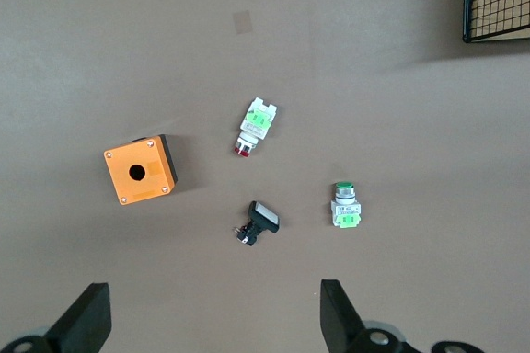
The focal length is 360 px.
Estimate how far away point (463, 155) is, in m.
0.535
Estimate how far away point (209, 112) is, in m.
0.522
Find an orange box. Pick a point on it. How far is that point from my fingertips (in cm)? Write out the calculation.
Where the fingertips would meet: at (217, 289), depth ≈ 16.4 cm
Orange box: at (140, 165), depth ≈ 47.0 cm
Forward = object depth − fingertip depth = 47.0 − 16.4 = 30.6 cm
Right of the fingertips ≈ -12.2 cm
Down from the fingertips ≈ -4.9 cm
Distance = √(forward² + right² + down²) = √(30.6² + (-12.2)² + (-4.9)²) = 33.3 cm
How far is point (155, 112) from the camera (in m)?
0.522
